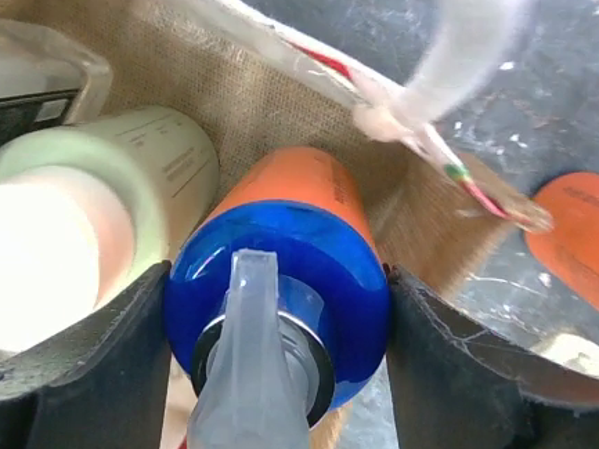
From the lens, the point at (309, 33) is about 276 millimetres away.
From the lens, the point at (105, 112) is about 286 millimetres away.
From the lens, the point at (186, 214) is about 205 millimetres away.
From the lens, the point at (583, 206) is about 252 millimetres away.
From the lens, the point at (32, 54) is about 205 millimetres away.
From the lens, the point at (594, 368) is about 327 millimetres away.
